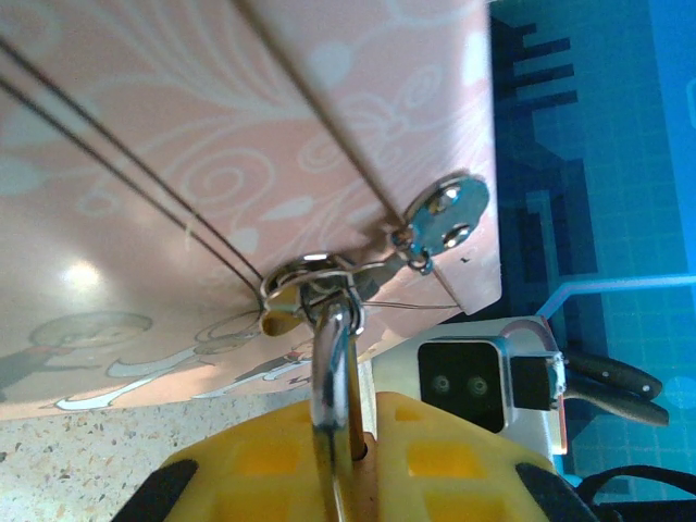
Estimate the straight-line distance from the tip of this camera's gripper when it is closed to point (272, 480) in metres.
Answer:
0.036

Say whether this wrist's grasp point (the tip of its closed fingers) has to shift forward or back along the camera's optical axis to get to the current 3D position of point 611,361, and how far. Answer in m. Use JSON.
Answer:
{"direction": "forward", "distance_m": 0.432}

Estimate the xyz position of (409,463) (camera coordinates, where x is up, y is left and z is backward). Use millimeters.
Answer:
(-31, -9, -63)

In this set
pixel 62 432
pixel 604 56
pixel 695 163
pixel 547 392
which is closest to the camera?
pixel 62 432

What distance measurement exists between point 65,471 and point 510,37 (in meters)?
0.782

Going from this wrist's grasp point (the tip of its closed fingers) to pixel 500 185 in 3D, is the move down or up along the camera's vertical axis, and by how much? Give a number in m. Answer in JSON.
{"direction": "up", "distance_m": 0.154}

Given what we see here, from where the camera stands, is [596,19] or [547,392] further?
[596,19]

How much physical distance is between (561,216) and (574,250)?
5.4 cm

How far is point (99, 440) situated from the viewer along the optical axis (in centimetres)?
15.9

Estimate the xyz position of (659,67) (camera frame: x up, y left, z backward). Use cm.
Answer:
(28.1, -45.4, -61.1)

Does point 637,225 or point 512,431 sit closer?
point 512,431

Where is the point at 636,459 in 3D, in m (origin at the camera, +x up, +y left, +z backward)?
(-0.279, -0.404, -0.586)

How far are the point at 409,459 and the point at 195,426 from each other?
17.5cm

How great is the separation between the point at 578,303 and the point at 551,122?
0.927 feet

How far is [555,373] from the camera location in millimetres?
198

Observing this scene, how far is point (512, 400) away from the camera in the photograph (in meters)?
0.191

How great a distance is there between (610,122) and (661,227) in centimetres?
17.2

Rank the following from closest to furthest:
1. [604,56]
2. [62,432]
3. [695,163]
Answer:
1. [62,432]
2. [695,163]
3. [604,56]

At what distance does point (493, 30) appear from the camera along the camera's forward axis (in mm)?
693

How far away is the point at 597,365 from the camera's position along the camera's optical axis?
20.55 inches

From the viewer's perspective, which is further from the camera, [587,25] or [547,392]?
[587,25]

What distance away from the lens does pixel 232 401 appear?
0.787 feet

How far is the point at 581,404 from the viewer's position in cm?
61.2

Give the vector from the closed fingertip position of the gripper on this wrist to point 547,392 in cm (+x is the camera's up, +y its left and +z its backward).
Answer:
(-2.4, -8.7, -9.3)

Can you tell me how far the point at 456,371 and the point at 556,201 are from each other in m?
0.540

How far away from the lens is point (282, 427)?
0.073 meters

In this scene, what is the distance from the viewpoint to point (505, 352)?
193 mm
